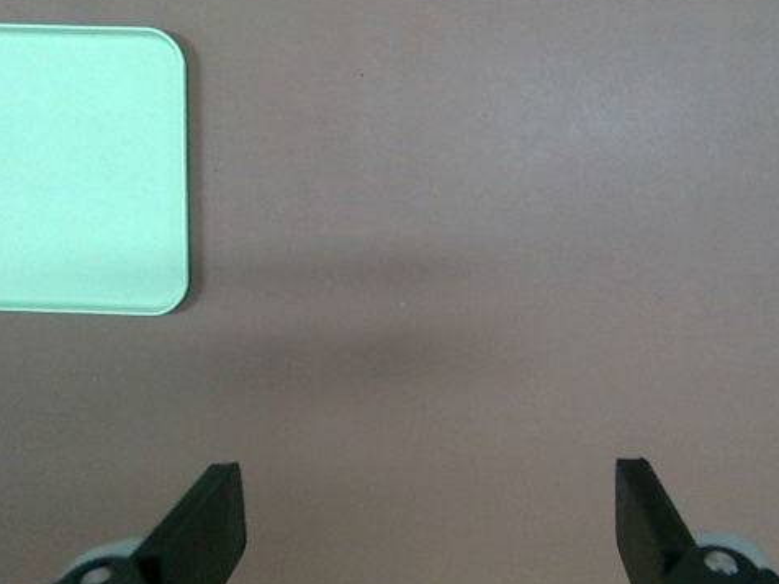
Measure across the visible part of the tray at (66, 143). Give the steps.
Real size ~ 26.7 cm
Edges: (66, 26), (66, 311)
Apparent size = 311 - 26 = 285 px
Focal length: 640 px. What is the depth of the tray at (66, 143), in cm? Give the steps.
Depth = focal length * real size / apparent size = 640 * 26.7 / 285 = 60.0 cm
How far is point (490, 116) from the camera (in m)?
0.579
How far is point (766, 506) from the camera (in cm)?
61.2
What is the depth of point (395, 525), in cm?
62.4
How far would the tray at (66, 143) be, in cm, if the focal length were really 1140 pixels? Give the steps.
Depth = focal length * real size / apparent size = 1140 * 26.7 / 285 = 106.8 cm
